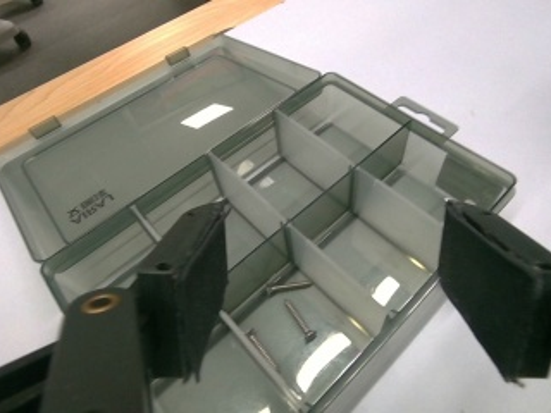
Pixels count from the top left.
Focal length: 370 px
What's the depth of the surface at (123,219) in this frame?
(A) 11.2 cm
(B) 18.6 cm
B
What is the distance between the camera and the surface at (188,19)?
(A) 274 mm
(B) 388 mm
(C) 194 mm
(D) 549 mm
B
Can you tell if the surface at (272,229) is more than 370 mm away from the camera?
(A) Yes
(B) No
B
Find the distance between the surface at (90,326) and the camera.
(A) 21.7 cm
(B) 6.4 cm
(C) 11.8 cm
B
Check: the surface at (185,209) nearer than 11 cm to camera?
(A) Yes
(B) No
B
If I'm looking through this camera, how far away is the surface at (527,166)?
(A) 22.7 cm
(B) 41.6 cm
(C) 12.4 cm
A
